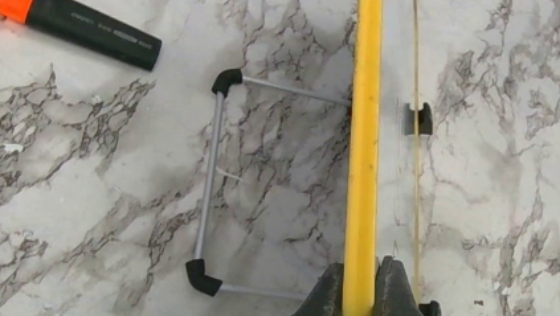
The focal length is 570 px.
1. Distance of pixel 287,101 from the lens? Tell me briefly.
Depth: 431 millimeters.
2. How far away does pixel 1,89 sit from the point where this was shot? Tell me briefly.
Its depth is about 359 millimeters.
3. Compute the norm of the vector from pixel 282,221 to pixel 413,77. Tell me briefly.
Estimated: 191 millimeters.
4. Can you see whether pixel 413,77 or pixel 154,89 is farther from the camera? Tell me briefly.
That's pixel 413,77.
